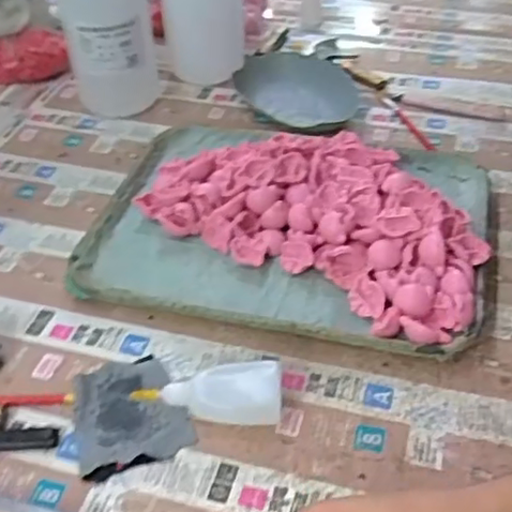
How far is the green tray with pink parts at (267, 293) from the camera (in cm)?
60.5
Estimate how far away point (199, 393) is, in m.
0.461
